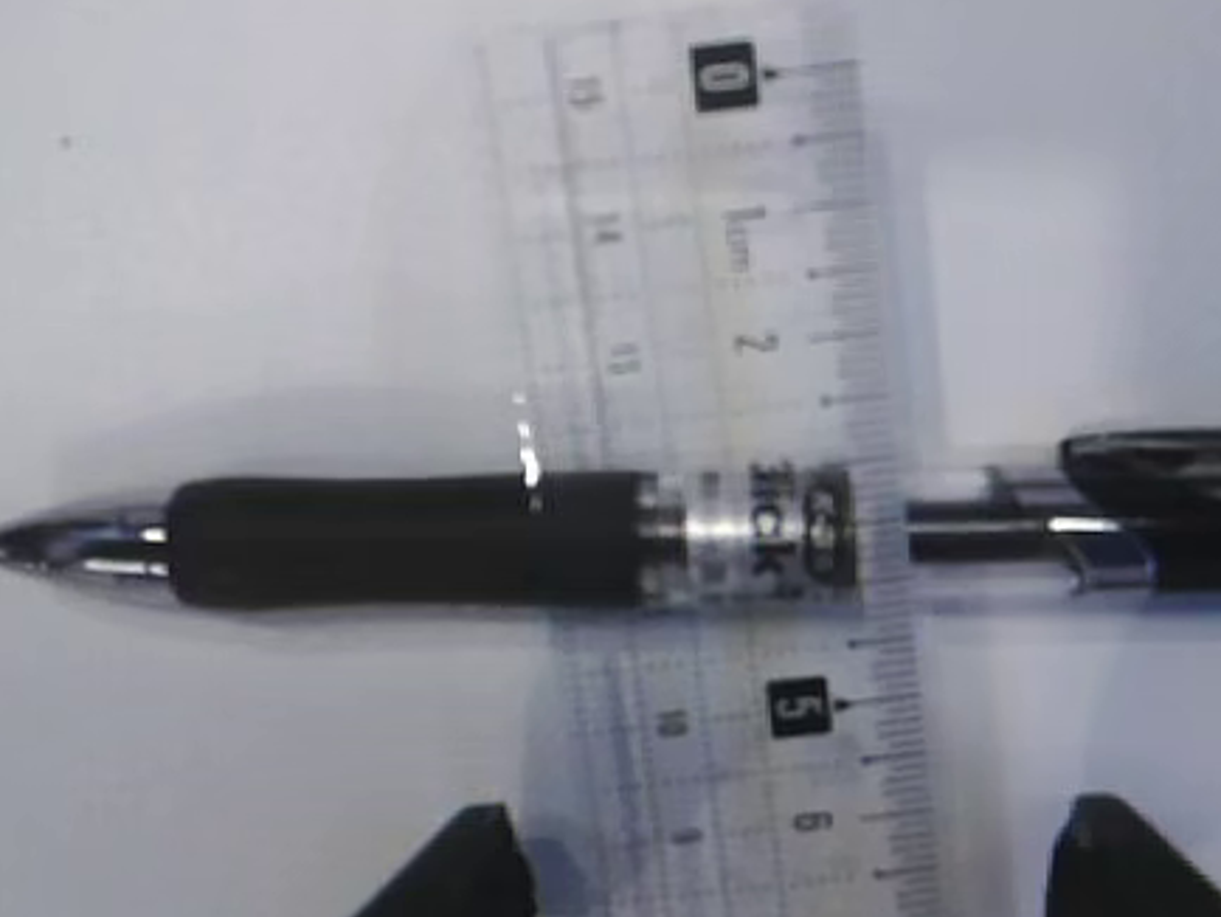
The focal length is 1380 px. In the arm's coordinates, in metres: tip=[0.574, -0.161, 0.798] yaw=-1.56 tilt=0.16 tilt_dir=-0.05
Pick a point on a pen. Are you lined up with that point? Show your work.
Pen: pixel (817, 527)
Going straight down, the gripper lands at: (778, 839)
Error right in the picture: about 0.003 m
Error up in the picture: about 0.029 m
Picture right, in the arm's axes = (cos(yaw), sin(yaw)) = (cos(-1.56), sin(-1.56)) = (0.011, -1.000)
Picture up, in the arm's axes = (-sin(yaw), cos(yaw)) = (1.000, 0.011)
Move = error right * picture right + error up * picture up = 0.003 * (0.011, -1.000) + 0.029 * (1.000, 0.011) = (0.029, -0.003) m
Goal = tip + move = (0.574, -0.161) + (0.029, -0.003) = (0.603, -0.164) m
Distance to move = sqrt(0.029^2 + (-0.003)^2) = 0.029 m
Lined up (within 0.02 m)? 0.029 >= 0.02, so no
